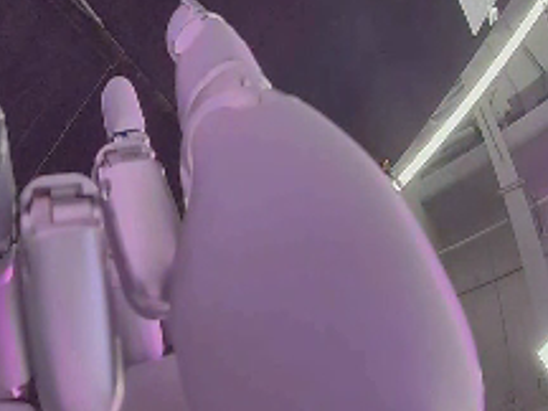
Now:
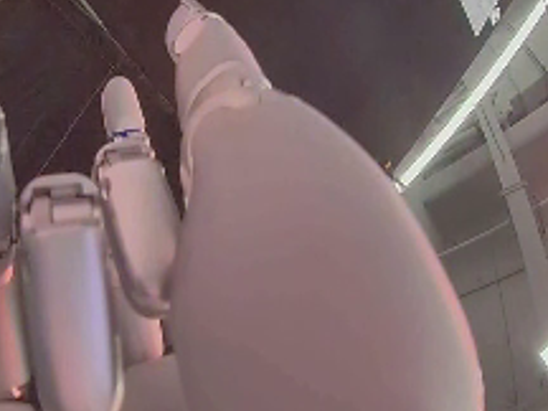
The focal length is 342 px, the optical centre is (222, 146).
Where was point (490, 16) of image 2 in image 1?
[488, 16]
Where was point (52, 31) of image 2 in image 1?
[50, 29]
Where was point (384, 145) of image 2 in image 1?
[382, 144]
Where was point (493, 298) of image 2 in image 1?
[491, 296]
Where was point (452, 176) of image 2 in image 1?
[450, 175]
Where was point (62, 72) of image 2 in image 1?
[60, 70]
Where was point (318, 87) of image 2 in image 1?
[316, 85]
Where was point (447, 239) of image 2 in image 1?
[445, 238]
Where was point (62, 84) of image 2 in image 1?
[60, 82]
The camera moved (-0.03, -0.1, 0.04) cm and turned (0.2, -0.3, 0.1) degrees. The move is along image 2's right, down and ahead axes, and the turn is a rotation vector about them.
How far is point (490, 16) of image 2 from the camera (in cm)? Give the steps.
In image 1: (488, 16)
Lens distortion: too large to triangulate
Depth ≈ 102.3 cm
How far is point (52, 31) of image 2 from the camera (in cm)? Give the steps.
In image 1: (50, 29)
Lens distortion: too large to triangulate
Depth ≈ 91.6 cm
